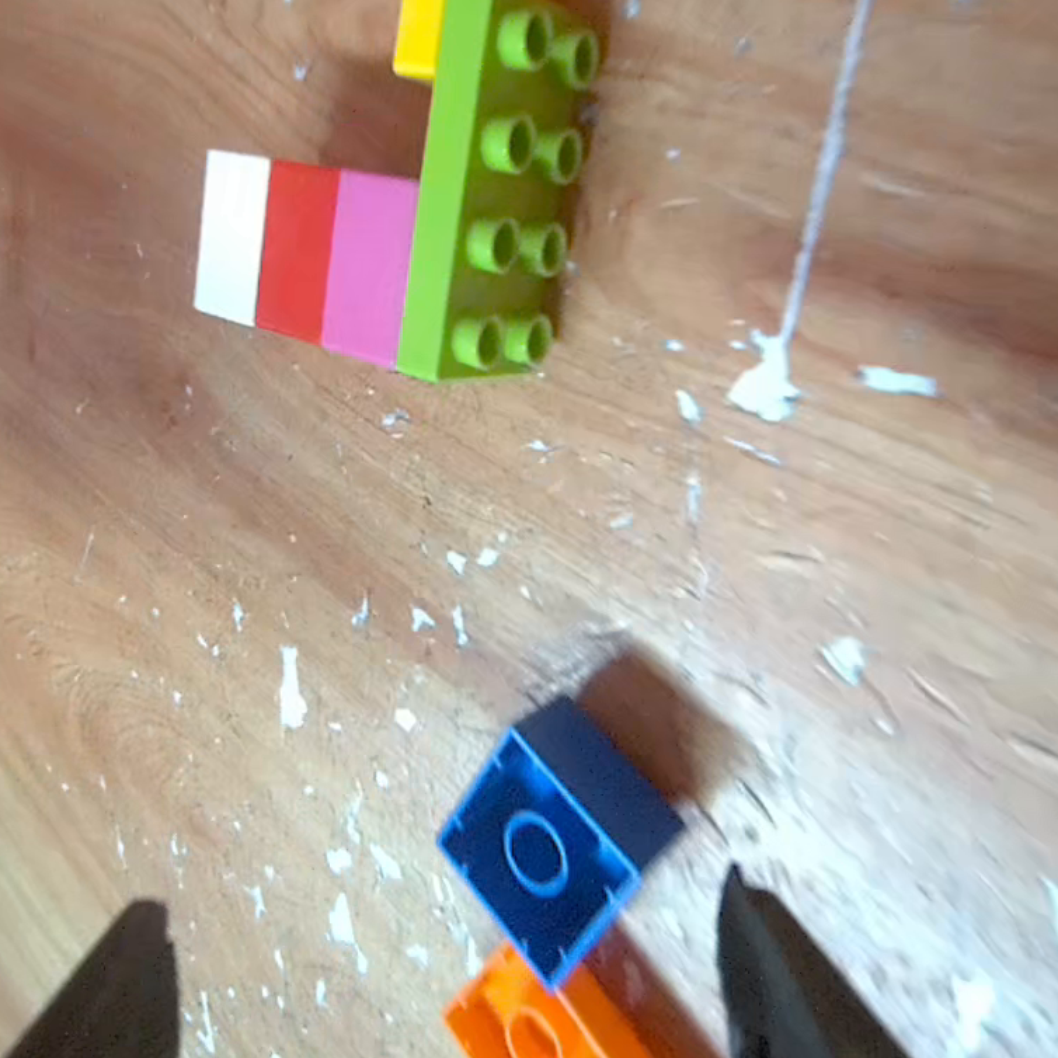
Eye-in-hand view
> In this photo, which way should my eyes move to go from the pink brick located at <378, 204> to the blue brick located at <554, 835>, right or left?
Right.
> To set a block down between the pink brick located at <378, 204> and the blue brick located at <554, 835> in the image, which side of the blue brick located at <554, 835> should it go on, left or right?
Left.
